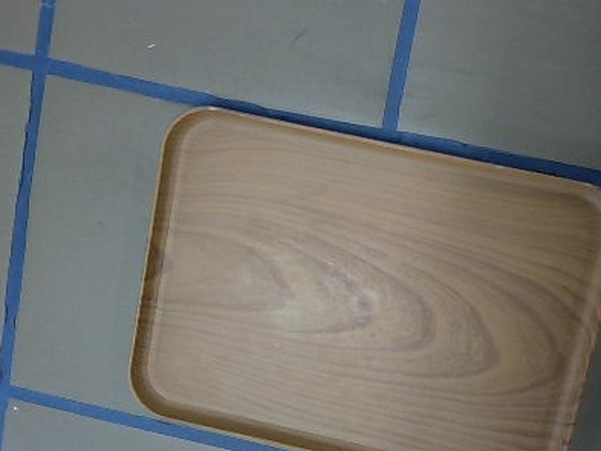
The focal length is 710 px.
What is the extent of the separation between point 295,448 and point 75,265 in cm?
20.3

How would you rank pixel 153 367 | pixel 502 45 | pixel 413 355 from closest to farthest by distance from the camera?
pixel 502 45 < pixel 413 355 < pixel 153 367

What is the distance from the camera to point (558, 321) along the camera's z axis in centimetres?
45.7

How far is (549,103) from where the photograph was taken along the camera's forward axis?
1.447ft

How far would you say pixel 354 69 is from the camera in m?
0.463

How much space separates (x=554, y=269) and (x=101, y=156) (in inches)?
12.49

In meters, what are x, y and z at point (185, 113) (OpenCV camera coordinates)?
(-0.075, -0.074, 0.479)

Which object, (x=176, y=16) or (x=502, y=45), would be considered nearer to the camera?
(x=502, y=45)

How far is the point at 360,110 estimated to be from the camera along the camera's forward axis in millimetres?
466

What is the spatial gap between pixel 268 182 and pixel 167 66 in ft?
0.337

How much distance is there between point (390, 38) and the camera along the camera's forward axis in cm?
45.6

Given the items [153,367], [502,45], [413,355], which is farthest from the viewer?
[153,367]

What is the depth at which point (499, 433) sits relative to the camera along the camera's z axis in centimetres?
47.6

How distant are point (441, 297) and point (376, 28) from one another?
0.183 meters

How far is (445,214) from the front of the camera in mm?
462

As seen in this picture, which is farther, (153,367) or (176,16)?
(153,367)

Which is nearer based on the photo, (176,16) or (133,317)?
(176,16)

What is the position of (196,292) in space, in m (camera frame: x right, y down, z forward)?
(-0.072, 0.047, 0.504)

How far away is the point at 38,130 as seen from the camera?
51.3 centimetres

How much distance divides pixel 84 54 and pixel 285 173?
158 mm

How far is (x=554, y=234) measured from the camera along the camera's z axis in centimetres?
44.9

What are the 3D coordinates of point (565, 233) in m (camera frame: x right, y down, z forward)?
(0.173, 0.005, 0.447)

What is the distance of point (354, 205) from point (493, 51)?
0.135 meters
